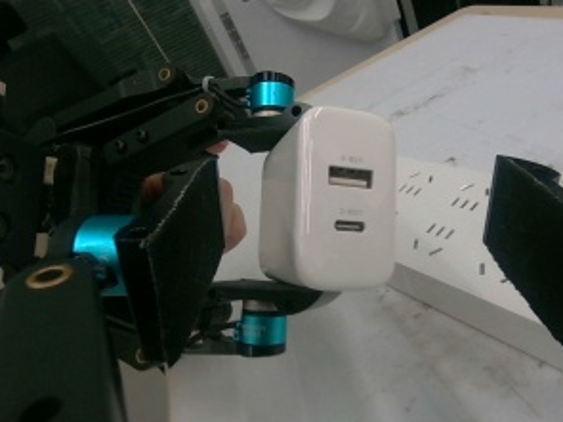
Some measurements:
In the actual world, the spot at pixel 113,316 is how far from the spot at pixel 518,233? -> roughly 14 cm
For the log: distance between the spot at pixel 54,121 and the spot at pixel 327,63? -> roughly 185 cm
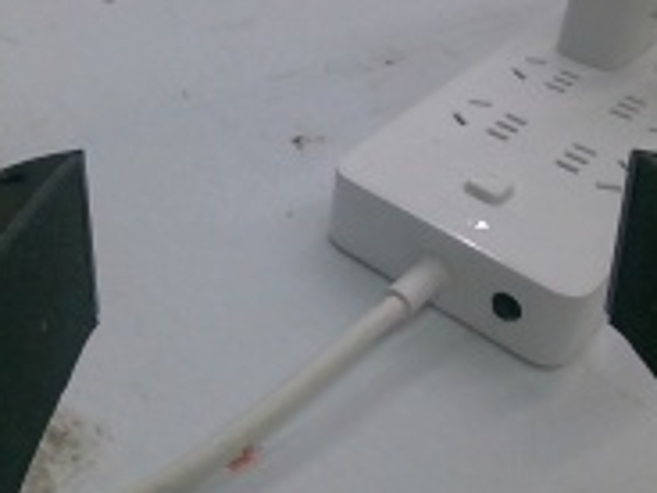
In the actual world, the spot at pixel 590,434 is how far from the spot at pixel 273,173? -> roughly 14 cm
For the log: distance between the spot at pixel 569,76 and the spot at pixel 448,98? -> roughly 5 cm
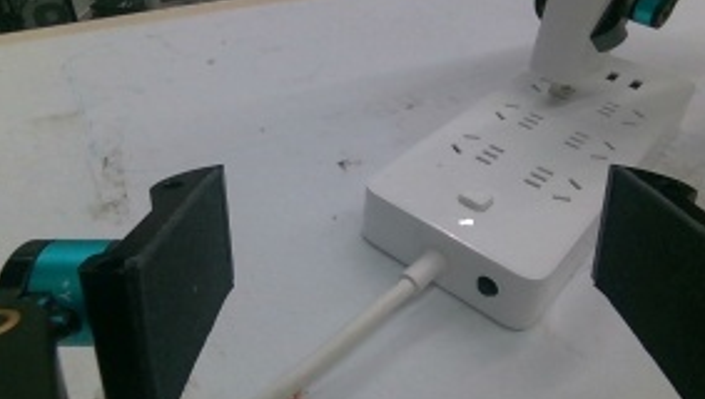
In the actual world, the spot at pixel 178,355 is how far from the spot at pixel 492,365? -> roughly 14 cm
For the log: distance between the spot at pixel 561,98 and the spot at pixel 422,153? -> roughly 10 cm
